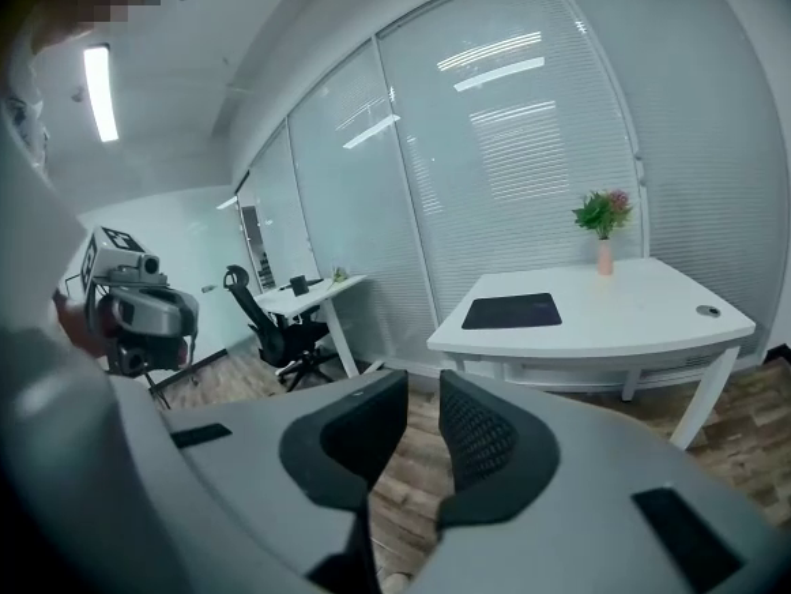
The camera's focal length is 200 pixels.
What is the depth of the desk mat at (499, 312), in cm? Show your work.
Actual size: about 26.8 cm
Opposite edges: (466, 315), (556, 308)
Apparent size = sqrt((556 - 466)^2 + (315 - 308)^2) = 90 px
Distance = focal length * actual size / apparent size = 200 * 26.8 / 90 = 59.6 cm
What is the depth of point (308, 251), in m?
1.770
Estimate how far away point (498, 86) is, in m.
0.766
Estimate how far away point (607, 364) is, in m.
0.328
